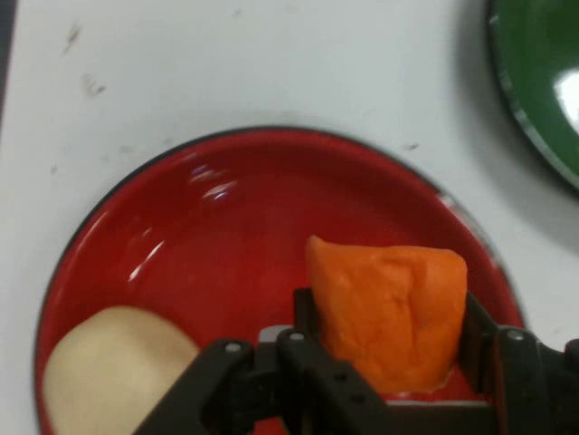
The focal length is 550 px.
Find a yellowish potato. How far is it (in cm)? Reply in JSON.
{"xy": [109, 366], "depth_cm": 24.3}
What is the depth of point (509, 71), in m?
0.270
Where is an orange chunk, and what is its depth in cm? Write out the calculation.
Location: (390, 312)
Opposite edges: (318, 312), (462, 326)
Size in the image = sqrt((462 - 318)^2 + (326 - 312)^2) = 145 px
Real size ≈ 4.1 cm
Distance = focal length * real size / size in the image = 550 * 4.1 / 145 = 15.6 cm
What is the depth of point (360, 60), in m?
0.308
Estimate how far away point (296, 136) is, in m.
0.275
